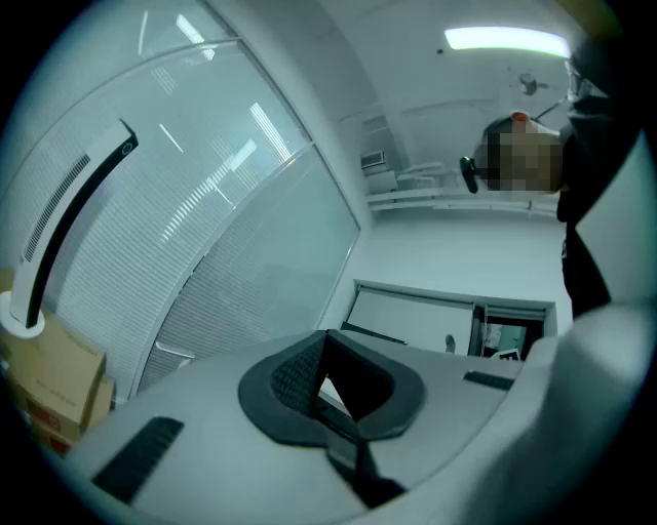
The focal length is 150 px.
camera to the spot at column 374, row 310 distance pls
Answer in a sentence. Measured from the camera, the spot at column 374, row 310 is 1.64 meters away.
camera to the spot at column 331, row 219 distance pls
Answer in a sentence. Measured from the camera, the spot at column 331, row 219 is 1.45 meters away.
camera to the spot at column 336, row 178 distance pls
Answer in a sentence. Measured from the camera, the spot at column 336, row 178 is 1.42 meters away.
camera to the spot at column 299, row 180 distance pls
Answer in a sentence. Measured from the camera, the spot at column 299, row 180 is 1.11 meters away.
camera to the spot at column 413, row 320 distance pls
Answer in a sentence. Measured from the camera, the spot at column 413, row 320 is 1.37 meters away.
camera to the spot at column 286, row 276 distance pls
Answer in a sentence. Measured from the camera, the spot at column 286, row 276 is 1.13 meters away.
Taking 4 meters as the threshold, is the spot at column 352, row 208 beyond it from the camera? No.
How far apart, point to point, are the spot at column 286, row 276 and the spot at column 352, row 208? Answer in a sentence. Going straight from the spot at column 286, row 276 to the spot at column 352, row 208 covers 1.08 meters.
